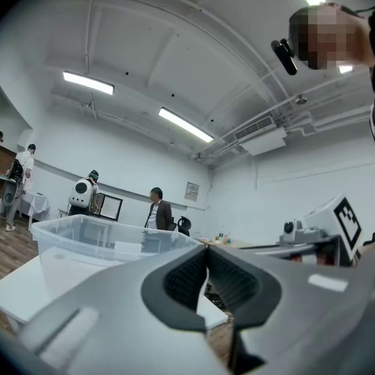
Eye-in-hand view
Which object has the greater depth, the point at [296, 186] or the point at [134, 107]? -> That would be the point at [134, 107].
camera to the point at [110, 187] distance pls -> The camera is 264 cm from the point at [110, 187].
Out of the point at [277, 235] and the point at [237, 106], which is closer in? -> Looks like the point at [277, 235].
